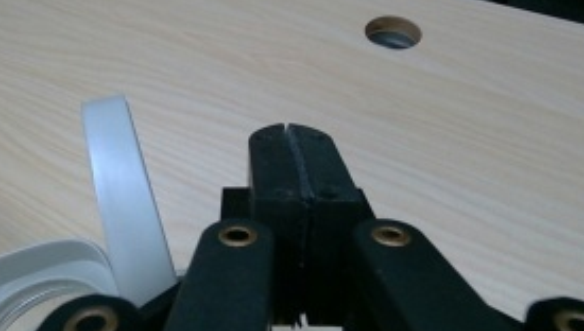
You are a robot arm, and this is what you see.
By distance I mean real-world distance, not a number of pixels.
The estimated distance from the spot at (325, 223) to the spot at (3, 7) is 20.0 in.
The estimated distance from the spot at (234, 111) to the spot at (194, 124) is 1.3 in.
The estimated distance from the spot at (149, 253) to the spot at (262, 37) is 14.2 in.
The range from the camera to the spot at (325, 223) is 3.2 in.
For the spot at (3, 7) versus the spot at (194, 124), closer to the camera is the spot at (194, 124).
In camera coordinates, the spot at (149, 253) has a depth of 3.1 in.
